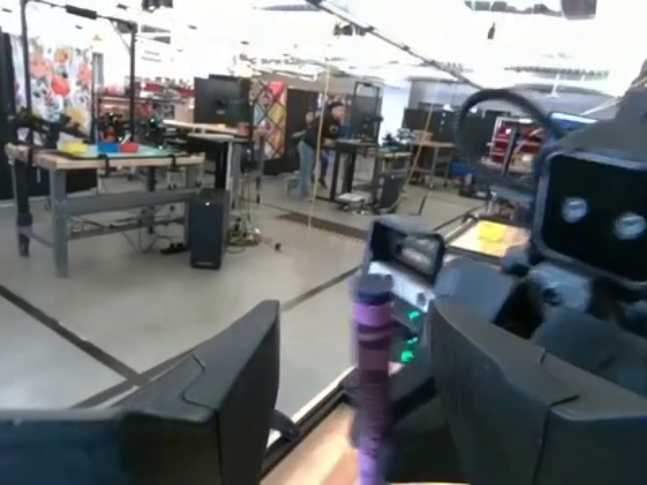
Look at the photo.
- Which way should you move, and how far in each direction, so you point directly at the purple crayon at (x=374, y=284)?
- To center the purple crayon at (x=374, y=284) on the tool axis, the gripper moves 0.1 cm right and 1.8 cm up.
